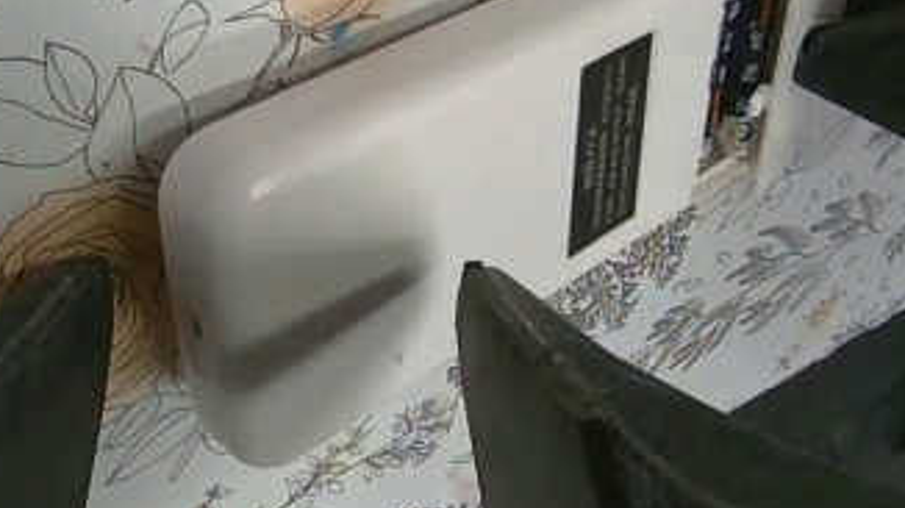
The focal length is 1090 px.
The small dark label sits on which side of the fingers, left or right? Right
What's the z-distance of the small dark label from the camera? About 16.7 centimeters
